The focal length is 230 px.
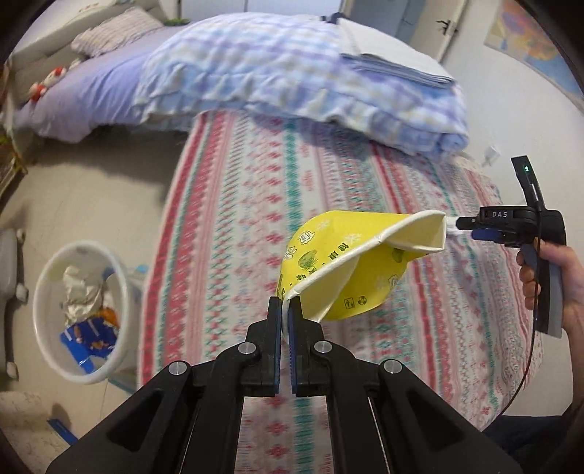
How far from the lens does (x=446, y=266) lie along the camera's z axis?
10.71 inches

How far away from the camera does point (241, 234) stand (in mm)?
246

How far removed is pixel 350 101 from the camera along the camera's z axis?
291 millimetres

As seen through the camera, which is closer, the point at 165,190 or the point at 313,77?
the point at 313,77

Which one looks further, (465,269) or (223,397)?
(465,269)

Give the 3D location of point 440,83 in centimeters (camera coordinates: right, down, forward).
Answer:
(27.6, -29.1, 24.7)

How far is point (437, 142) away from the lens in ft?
1.031

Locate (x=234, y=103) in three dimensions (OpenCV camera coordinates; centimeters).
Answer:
(-9.0, -25.1, 32.8)

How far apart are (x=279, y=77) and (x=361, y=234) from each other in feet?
1.058

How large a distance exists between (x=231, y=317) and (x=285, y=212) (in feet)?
0.450

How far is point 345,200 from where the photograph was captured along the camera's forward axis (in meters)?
0.295

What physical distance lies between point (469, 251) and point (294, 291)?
1.206ft

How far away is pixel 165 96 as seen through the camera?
32.1cm

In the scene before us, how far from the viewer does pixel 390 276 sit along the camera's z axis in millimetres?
152

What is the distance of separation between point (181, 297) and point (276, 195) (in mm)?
166

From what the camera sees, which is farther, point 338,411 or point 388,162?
point 388,162

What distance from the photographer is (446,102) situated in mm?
260
